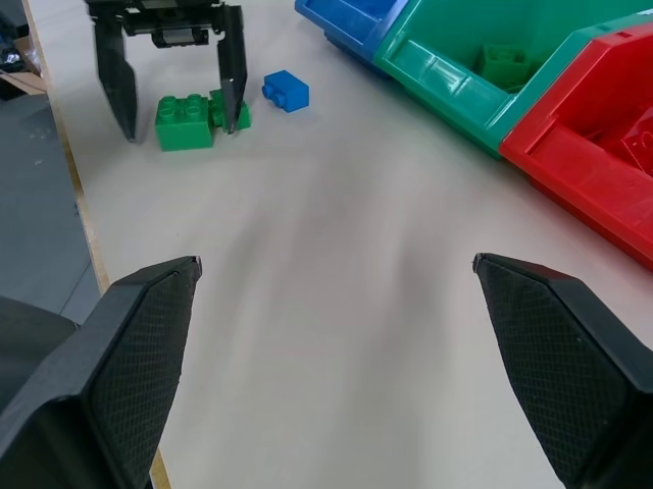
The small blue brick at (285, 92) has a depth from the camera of 0.28 meters.
